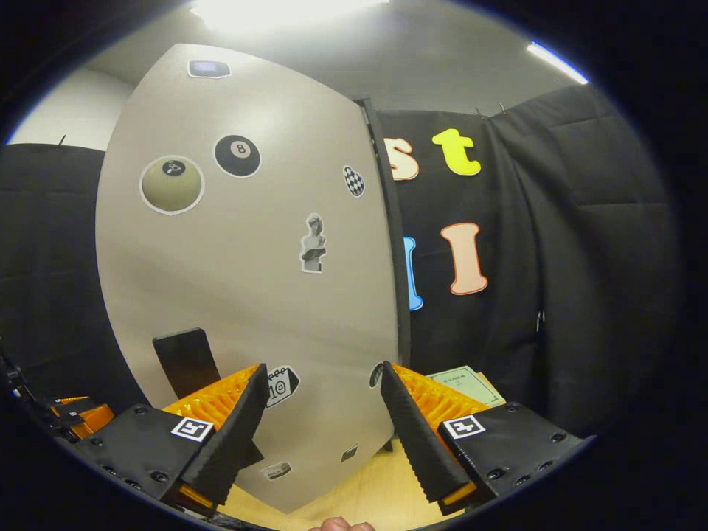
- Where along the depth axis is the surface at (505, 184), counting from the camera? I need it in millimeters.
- 391 millimeters, roughly.
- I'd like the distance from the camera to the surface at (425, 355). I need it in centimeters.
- I'd estimate 41.4 centimeters.
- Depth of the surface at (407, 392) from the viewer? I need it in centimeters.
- Maybe 10.0 centimeters.
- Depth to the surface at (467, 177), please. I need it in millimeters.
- About 412 millimeters from the camera.
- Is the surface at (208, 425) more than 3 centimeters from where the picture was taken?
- Yes.
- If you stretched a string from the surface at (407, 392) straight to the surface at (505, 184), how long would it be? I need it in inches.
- Somewhere around 19.3 inches.
